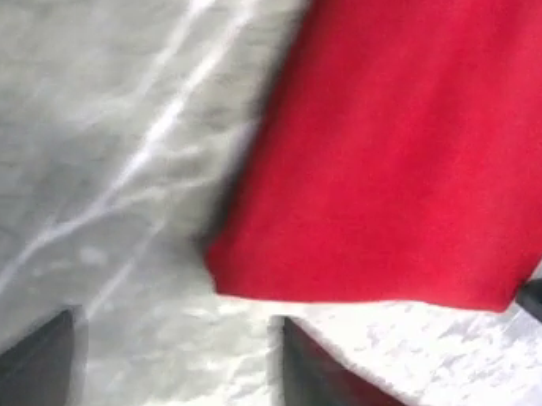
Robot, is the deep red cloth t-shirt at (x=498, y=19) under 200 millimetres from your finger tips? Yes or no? Yes.
